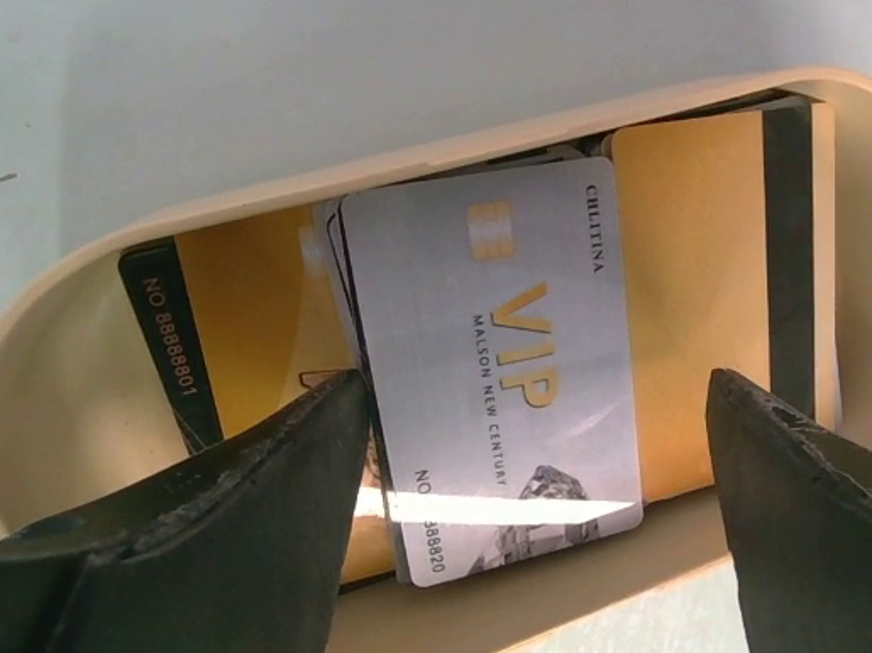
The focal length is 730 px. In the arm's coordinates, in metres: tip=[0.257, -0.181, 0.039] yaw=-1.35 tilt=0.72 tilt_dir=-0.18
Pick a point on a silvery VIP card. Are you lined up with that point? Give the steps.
Silvery VIP card: pixel (488, 273)
Where the gripper would land if lowered vertically: (530, 382)
Error right in the picture: about -0.009 m
Error up in the picture: about 0.024 m
Picture right, in the arm's axes = (cos(yaw), sin(yaw)) = (cos(-1.35), sin(-1.35)) = (0.219, -0.976)
Picture up, in the arm's axes = (-sin(yaw), cos(yaw)) = (0.976, 0.219)
Move = error right * picture right + error up * picture up = -0.009 * (0.219, -0.976) + 0.024 * (0.976, 0.219) = (0.021, 0.014) m
Target = tip + move = (0.257, -0.181) + (0.021, 0.014) = (0.278, -0.167) m
Distance to move = sqrt(0.021^2 + 0.014^2) = 0.025 m
Lined up (within 0.02 m)? 0.025 >= 0.02, so no
